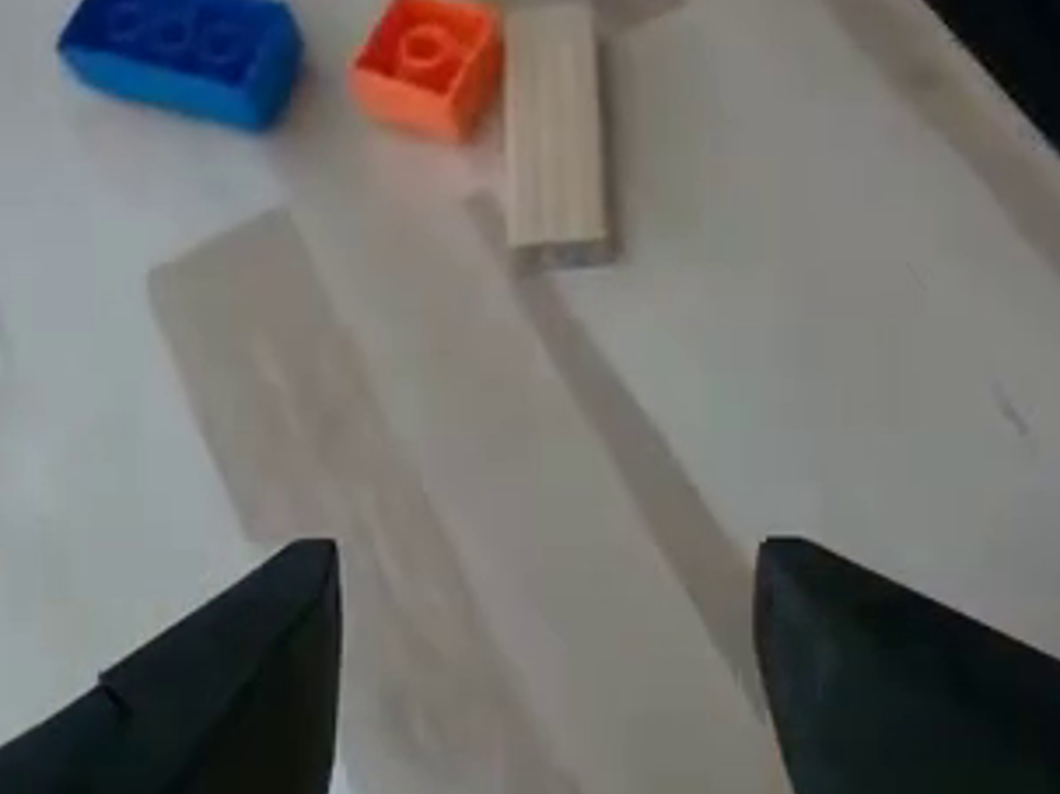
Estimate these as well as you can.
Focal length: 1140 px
Looking at the pale natural-wood rectangular block near (557, 183), how wide is it?
2.4 centimeters.

Give me the direct distance from the blue block near (176, 43) to the pale natural-wood rectangular block near (557, 183).
12.3 centimeters.

How far away from the viewer does the pale natural-wood rectangular block near (557, 183) sit?
29.6 centimeters.

